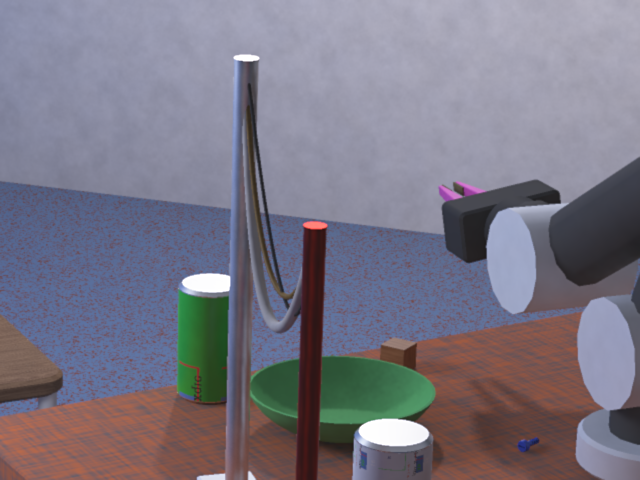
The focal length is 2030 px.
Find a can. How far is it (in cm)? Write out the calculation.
Position in the image: (203, 339)
Edge pixels: (202, 404), (203, 274)
Span in the image = sqrt((203 - 202)^2 + (404 - 274)^2) = 130 px
Physical span: about 13.3 cm
Depth = focal length * physical span / span in the image = 2030 * 13.3 / 130 = 207.7 cm
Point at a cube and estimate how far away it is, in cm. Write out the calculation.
Position in the image: (399, 352)
Edge pixels: (381, 348), (415, 356)
Span in the image = sqrt((415 - 381)^2 + (356 - 348)^2) = 35 px
Physical span: about 3.8 cm
Depth = focal length * physical span / span in the image = 2030 * 3.8 / 35 = 220.4 cm
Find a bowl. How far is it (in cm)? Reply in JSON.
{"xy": [344, 394], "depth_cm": 208.7}
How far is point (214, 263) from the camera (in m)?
5.068
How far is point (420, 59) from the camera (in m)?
5.268
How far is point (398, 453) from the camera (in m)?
1.668
